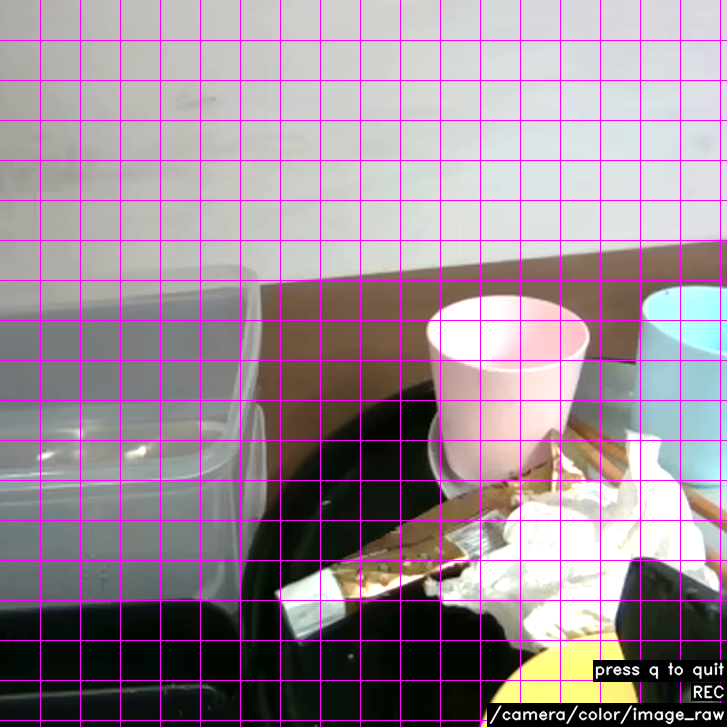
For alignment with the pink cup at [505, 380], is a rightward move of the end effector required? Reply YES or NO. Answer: YES
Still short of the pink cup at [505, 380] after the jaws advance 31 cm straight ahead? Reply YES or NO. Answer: NO
